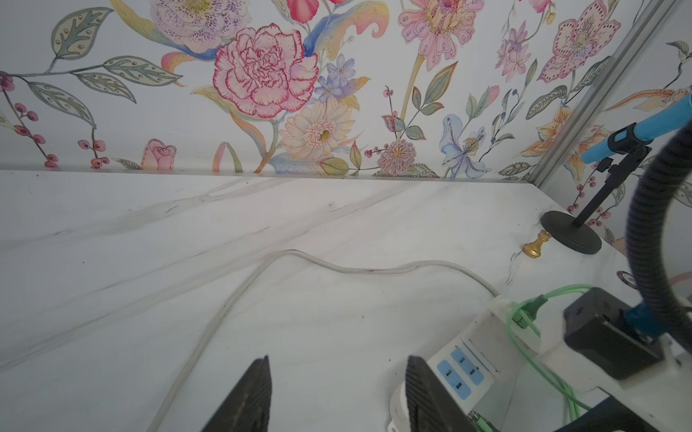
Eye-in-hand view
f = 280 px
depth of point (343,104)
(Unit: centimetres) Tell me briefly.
Point (343,104) sits 49.6 cm from the camera.
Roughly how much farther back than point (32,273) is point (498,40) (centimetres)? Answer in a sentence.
Seen from the camera, point (498,40) lies further off than point (32,273) by about 26.0 cm.
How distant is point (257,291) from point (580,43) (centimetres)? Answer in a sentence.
The vector from point (580,43) to point (257,291) has a length of 77.8 cm.
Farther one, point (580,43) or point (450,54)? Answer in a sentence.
Given point (580,43) and point (450,54), the farther one from the lens is point (580,43).
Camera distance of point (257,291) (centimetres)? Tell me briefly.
The camera depth at point (257,291) is 32.1 cm.
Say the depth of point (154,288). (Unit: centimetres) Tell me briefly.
Point (154,288) is at a depth of 29.3 cm.
